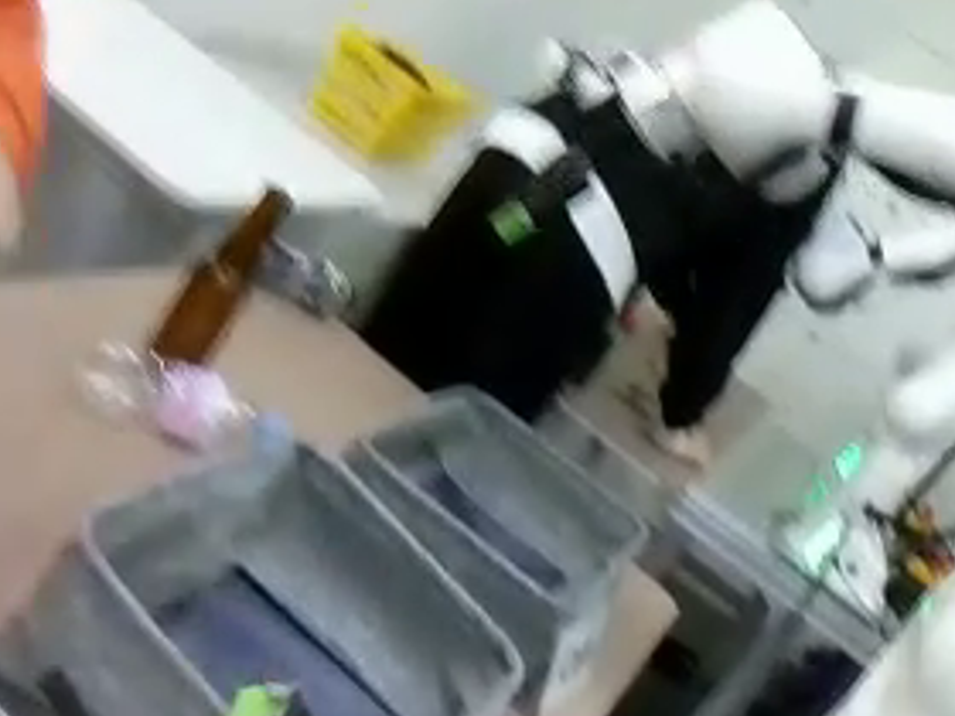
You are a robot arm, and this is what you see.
Query: Who is nearer to the camera, the brown bottle at 219,284 or the basket at 393,107?
Result: The brown bottle.
Query: I'd like to know the width of the basket at 393,107.
Result: 0.28 metres.
Query: What distance separates the basket at 393,107 from the brown bottle at 219,284?
Result: 1.52 metres.
